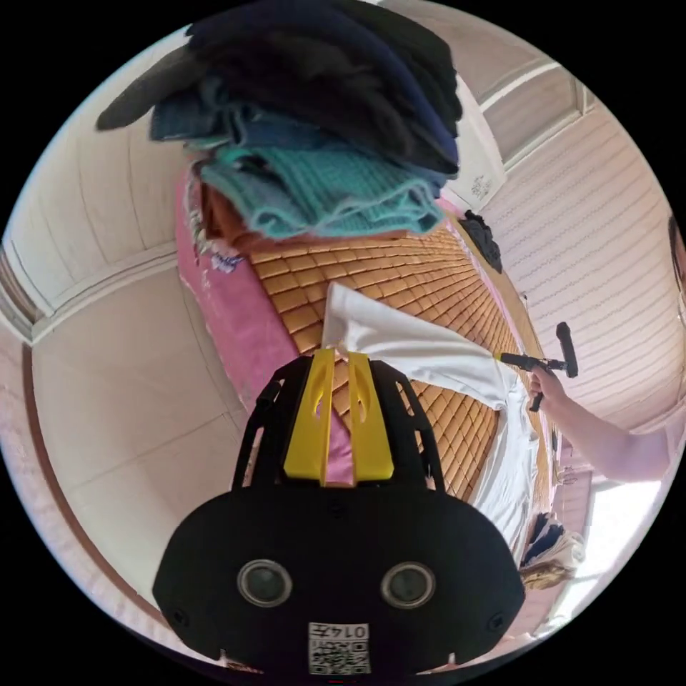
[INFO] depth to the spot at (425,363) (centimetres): 28.5
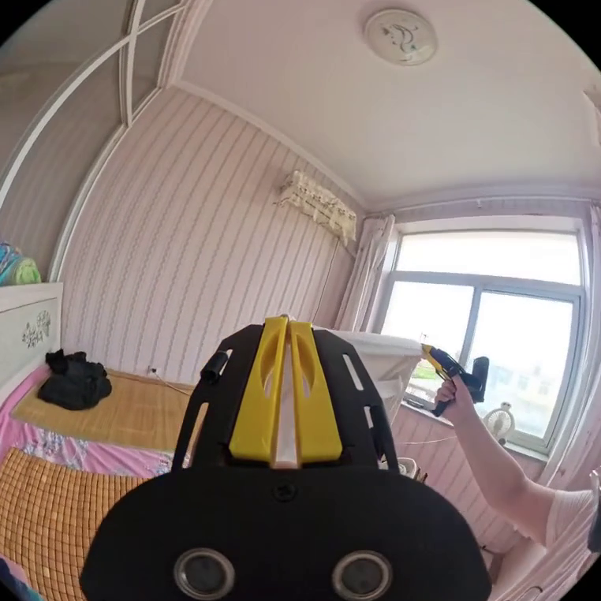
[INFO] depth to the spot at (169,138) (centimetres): 119.4
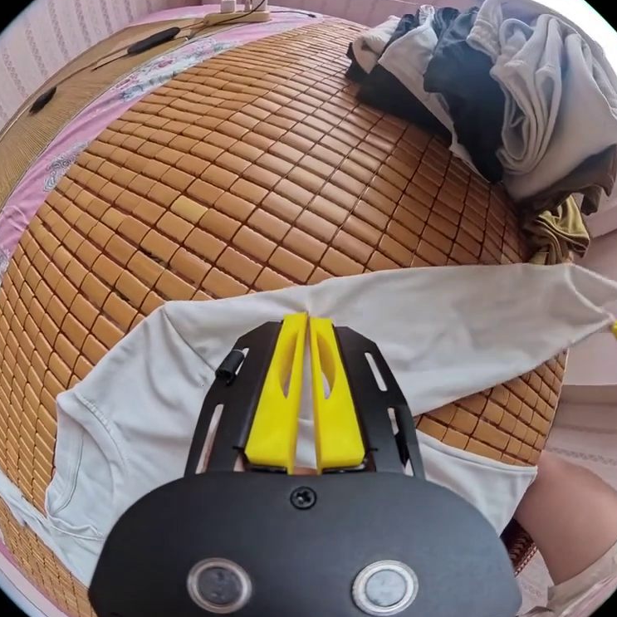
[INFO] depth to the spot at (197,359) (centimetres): 18.4
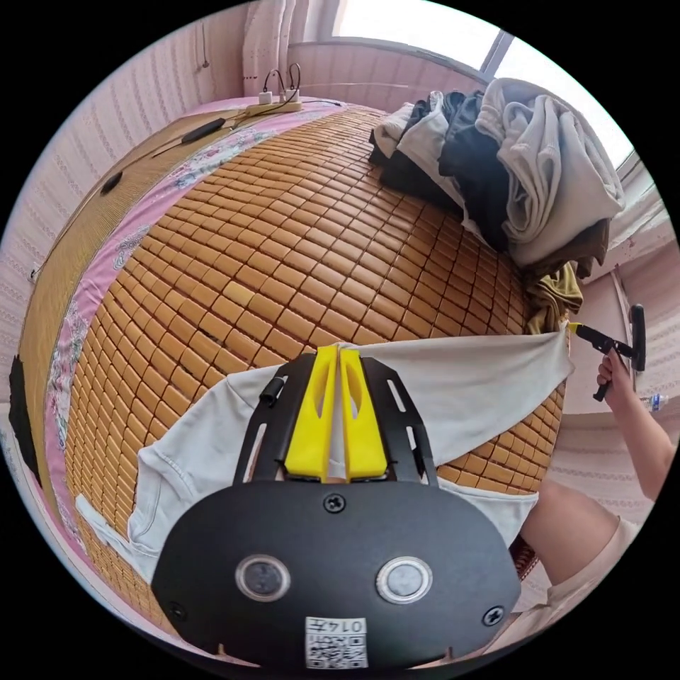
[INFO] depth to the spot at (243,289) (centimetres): 22.2
